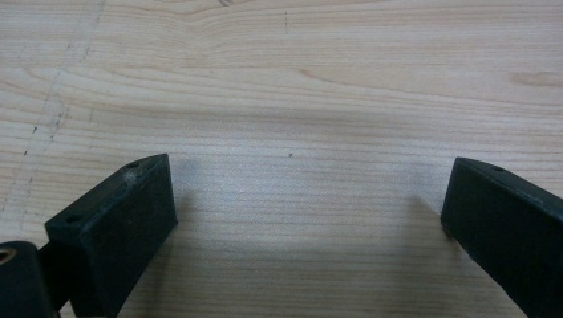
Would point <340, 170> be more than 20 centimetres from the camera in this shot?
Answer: no
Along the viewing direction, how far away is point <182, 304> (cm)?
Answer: about 9 centimetres
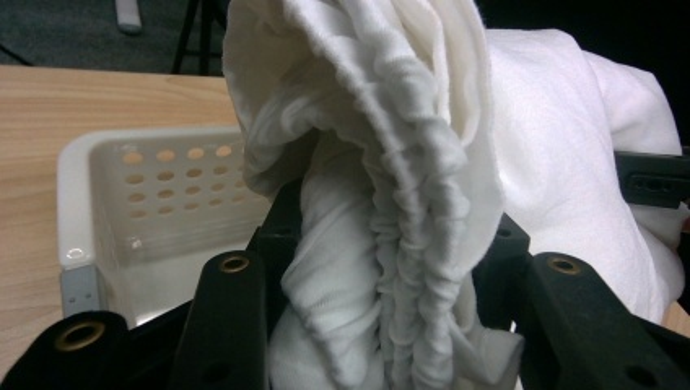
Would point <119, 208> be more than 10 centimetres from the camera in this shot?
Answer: yes
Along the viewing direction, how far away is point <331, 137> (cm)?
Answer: about 9 centimetres
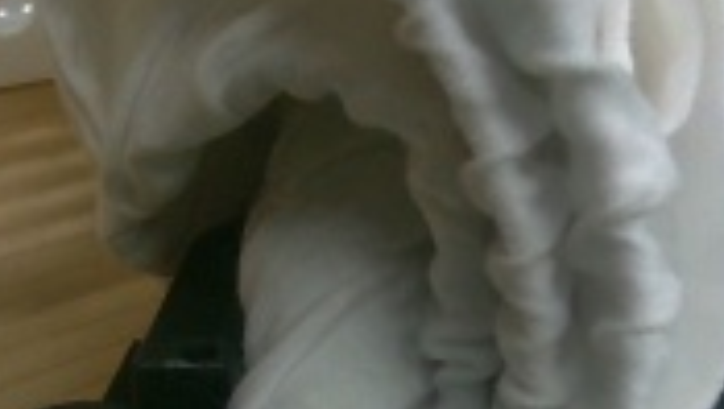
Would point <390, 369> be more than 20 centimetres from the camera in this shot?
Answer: no
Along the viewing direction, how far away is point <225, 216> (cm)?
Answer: about 10 centimetres
